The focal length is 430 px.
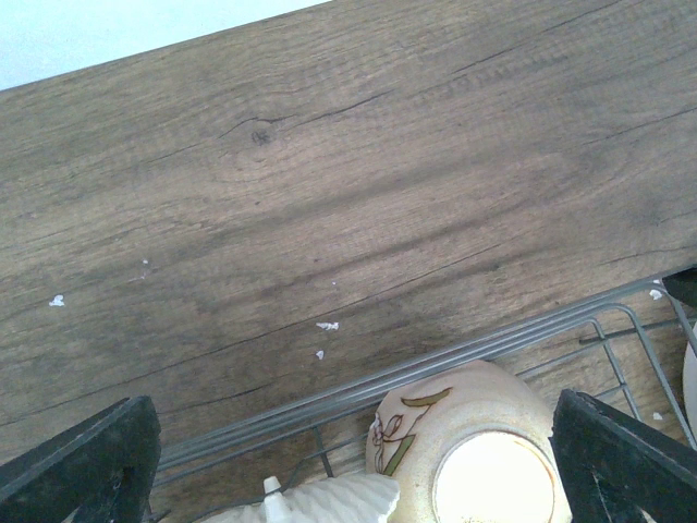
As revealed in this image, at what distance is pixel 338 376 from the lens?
0.285 m

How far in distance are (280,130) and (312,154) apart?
0.030 m

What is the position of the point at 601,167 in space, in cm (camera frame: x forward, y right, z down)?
(31.4, 18.4, -7.3)

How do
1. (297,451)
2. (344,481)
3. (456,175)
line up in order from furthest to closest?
1. (456,175)
2. (297,451)
3. (344,481)

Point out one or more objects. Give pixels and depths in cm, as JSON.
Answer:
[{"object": "bowl", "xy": [469, 446], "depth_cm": 19.9}]

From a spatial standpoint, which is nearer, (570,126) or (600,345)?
(600,345)

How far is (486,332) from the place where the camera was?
29.2cm

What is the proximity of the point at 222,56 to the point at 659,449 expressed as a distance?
1.142ft

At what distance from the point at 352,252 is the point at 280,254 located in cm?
5.0

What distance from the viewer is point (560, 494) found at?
0.200 metres

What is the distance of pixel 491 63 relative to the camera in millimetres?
325

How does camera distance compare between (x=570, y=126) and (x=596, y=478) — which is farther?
(x=570, y=126)

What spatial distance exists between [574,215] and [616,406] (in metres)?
0.135

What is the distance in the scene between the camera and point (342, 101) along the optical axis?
31.7 cm

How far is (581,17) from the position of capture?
333 mm

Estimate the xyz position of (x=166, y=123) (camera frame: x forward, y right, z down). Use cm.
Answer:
(31.0, -13.7, -10.4)

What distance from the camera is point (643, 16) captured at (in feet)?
1.097

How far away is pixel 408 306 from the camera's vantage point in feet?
0.963
